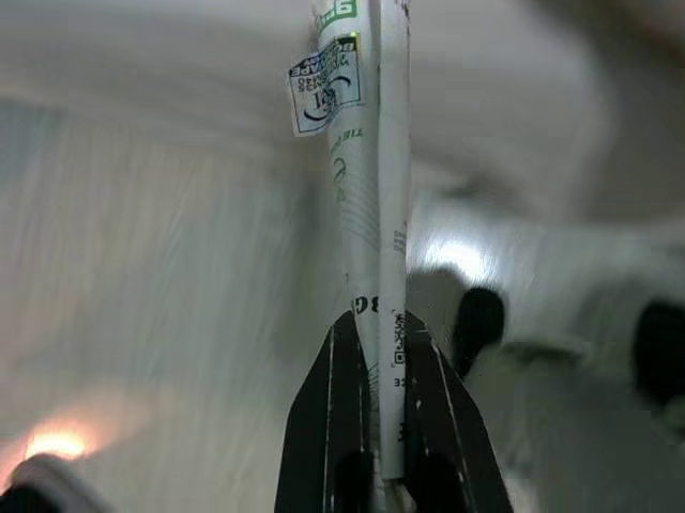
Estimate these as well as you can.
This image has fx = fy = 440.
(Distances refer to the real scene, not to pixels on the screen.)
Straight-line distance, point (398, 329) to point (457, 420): 2 cm.
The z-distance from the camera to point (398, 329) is 8 cm.
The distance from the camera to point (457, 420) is 7 cm.
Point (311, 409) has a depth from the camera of 7 cm.
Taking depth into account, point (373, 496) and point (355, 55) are 9 cm apart.
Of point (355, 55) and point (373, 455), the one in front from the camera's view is point (373, 455).
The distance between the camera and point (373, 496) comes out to 7 cm.
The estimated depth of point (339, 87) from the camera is 10 cm.
